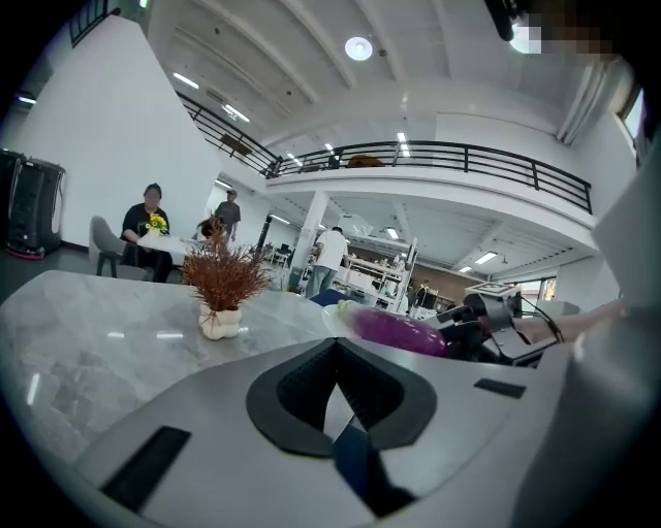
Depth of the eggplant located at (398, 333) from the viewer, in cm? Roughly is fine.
Looks like 16cm.
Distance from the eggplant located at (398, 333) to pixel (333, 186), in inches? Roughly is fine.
It comes to 132in.
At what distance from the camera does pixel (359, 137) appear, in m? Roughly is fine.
5.27m, roughly.
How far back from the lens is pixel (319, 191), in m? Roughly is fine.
Approximately 3.24m.
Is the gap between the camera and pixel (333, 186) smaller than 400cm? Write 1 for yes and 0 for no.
1
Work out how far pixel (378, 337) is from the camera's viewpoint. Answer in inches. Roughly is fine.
Looks like 7in.
